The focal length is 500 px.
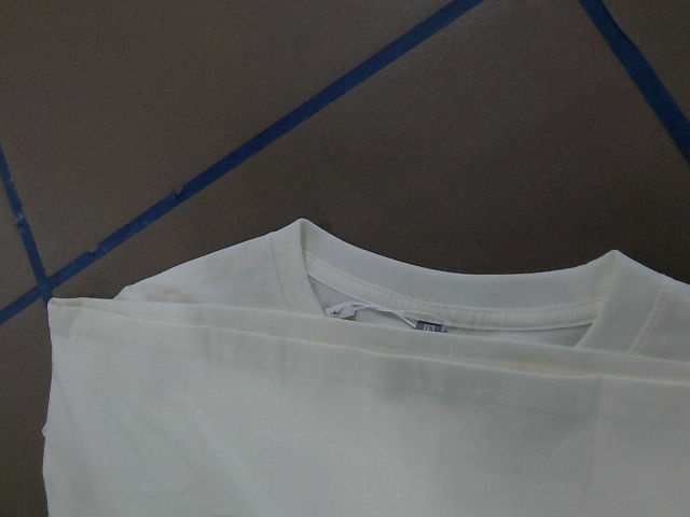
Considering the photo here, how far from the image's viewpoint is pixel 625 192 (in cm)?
24.2

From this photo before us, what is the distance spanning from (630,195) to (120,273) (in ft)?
1.014

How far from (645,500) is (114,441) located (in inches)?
12.10

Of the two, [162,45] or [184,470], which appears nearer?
[184,470]

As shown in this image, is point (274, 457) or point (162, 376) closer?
point (274, 457)

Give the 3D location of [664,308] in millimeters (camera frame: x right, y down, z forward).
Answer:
(149, 24, 232)

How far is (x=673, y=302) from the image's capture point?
0.758 ft

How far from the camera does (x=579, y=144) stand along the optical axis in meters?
0.250

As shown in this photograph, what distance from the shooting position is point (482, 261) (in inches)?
10.32

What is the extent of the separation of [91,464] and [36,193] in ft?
0.653

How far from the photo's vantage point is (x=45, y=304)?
14.15 inches

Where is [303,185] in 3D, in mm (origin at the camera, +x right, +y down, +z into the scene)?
(-26, -42, 297)

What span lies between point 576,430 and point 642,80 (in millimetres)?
174

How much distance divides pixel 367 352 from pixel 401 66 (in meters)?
0.163

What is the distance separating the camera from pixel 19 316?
36.7 centimetres

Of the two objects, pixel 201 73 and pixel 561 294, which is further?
pixel 201 73

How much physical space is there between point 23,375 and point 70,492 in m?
0.092

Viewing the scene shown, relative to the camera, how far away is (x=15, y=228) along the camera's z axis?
374mm

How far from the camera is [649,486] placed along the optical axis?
230mm

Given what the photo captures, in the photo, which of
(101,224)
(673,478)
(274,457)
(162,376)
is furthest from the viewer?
(101,224)

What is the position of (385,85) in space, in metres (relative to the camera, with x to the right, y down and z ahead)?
(0.022, -0.098, 0.286)

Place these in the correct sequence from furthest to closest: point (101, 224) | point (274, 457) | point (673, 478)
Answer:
point (101, 224) → point (274, 457) → point (673, 478)

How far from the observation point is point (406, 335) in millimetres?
267
